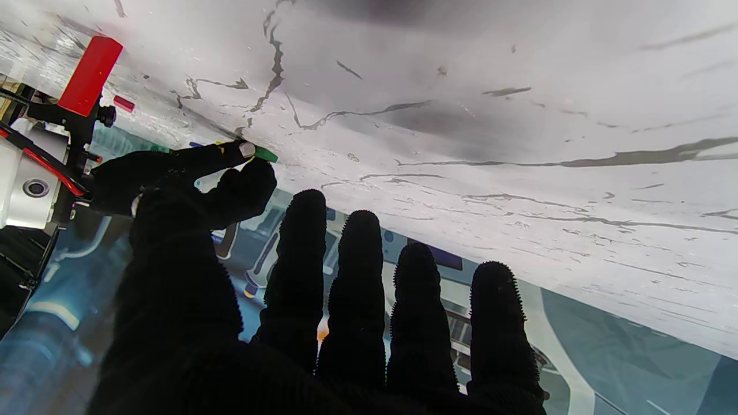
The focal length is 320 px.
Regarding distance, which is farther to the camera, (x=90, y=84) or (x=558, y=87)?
(x=90, y=84)

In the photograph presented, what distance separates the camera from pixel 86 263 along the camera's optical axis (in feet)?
3.34

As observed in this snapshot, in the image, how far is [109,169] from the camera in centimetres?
25.0

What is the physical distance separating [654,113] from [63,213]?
335 mm

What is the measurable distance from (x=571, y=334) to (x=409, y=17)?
0.71 metres

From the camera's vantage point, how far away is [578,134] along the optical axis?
0.282 ft

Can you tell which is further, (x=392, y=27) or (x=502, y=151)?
(x=502, y=151)

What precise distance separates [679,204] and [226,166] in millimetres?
288

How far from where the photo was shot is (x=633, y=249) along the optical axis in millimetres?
157

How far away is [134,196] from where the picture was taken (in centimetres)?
25.4

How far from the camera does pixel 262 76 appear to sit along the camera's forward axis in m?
0.13

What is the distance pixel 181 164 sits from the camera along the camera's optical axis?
0.26 m

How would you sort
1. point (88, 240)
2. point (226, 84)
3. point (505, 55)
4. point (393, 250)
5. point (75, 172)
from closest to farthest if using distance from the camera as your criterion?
point (505, 55) < point (226, 84) < point (75, 172) < point (393, 250) < point (88, 240)

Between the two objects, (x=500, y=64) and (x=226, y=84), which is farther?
(x=226, y=84)

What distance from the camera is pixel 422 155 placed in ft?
0.49

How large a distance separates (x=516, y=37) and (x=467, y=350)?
67.5 cm

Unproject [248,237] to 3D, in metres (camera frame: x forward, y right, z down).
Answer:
(0.875, -0.306, 0.056)

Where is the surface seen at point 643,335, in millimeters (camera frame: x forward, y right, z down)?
(555, 510, 212)

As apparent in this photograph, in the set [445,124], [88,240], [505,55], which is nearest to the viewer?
[505,55]

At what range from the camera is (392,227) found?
0.51 meters

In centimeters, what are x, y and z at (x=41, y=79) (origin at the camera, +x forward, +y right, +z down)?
(48.3, -49.7, -21.6)

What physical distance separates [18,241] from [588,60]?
5335 mm

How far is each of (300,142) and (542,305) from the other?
620 mm
